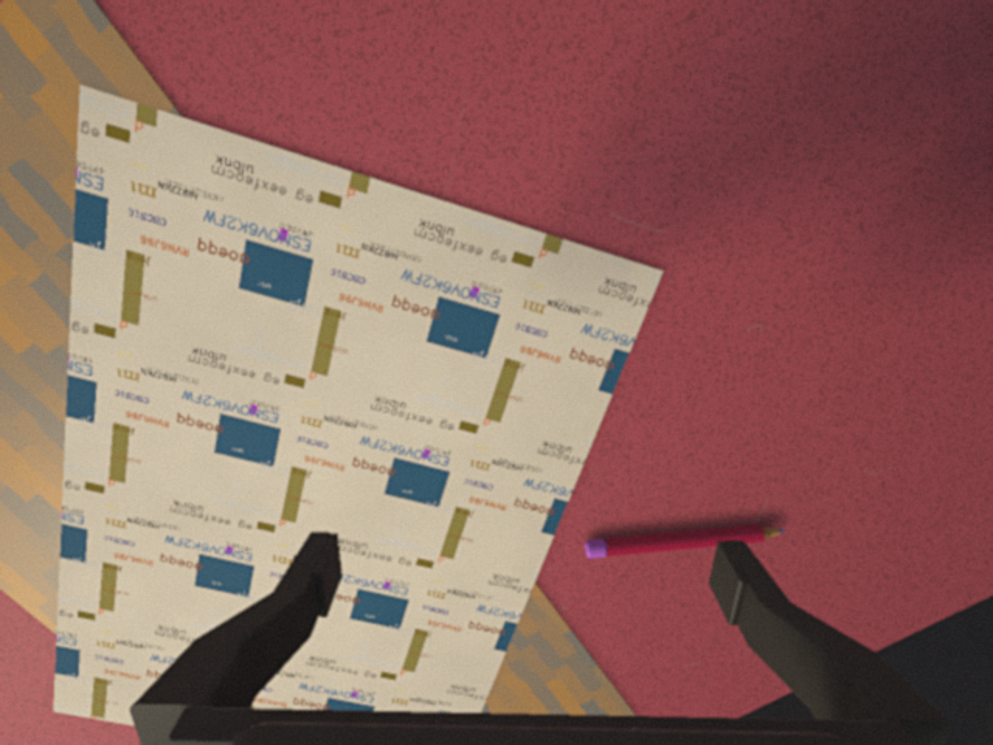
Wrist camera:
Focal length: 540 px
Query: Sighting down the gripper, is the pen within 0.05 m of that line?
Result: no
Query: Sighting down the gripper, is the spot at pixel (439, 199) within 0.05 m of that line?
Result: no
Query: Sighting down the gripper, is the sheet of paper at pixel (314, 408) within 0.037 m of that line?
Result: no
Query: Find the depth of the sheet of paper.
Result: 0.219 m
Query: Fingertips to the spot at pixel (22, 202): how far?
Result: 0.211 m
Query: In the wrist camera image, what side-to-side and up-down translation aligns the tool tip with the spot at pixel (782, 207)?
Result: right 0.097 m, up 0.085 m
Query: Would the hand remain short of the pen following a 0.1 m forward move along its axis?
Result: no
